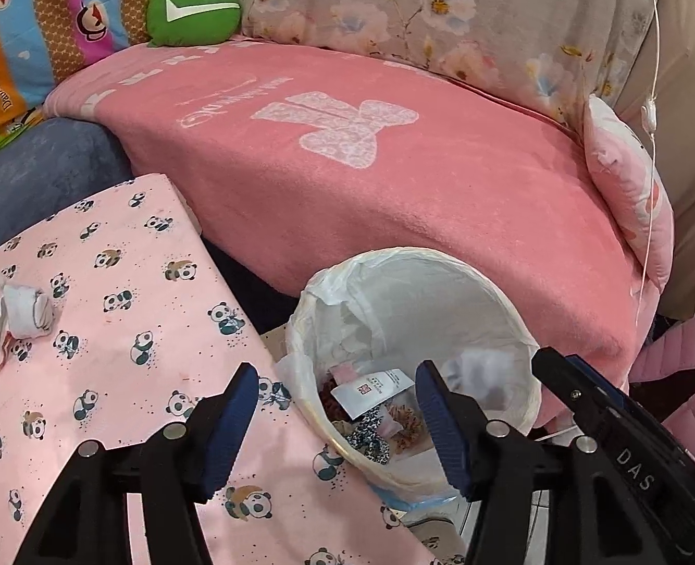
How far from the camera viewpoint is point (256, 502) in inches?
7.17

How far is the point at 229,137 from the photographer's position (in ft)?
1.288

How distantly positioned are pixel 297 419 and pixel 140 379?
137mm

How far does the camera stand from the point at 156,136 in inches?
16.97

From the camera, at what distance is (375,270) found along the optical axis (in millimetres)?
338

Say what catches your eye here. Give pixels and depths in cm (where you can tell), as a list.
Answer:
- panda-print cloth (122, 360): 22.4 cm
- pink blanket-covered bed (383, 177): 37.6 cm
- white liner (435, 256): 34.5 cm
- white paper packet (370, 391): 42.9 cm
- green cushion (195, 11)
- crumpled white tissue (8, 313)

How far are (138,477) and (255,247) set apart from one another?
44.8 cm

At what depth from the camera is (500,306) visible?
322 mm

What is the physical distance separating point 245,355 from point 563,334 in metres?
0.373

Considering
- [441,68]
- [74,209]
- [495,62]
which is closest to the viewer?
[74,209]

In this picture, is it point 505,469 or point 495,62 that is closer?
point 505,469

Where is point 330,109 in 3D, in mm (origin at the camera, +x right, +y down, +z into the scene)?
(-27, -290, 484)

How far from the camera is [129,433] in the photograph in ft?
0.620

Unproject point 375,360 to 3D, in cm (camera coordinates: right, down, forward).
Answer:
(4.4, 12.1, 49.0)

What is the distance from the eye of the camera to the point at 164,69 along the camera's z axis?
0.574 meters

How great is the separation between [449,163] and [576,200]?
0.867ft

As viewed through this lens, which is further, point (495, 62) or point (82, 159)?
point (495, 62)

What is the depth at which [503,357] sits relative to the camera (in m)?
0.323
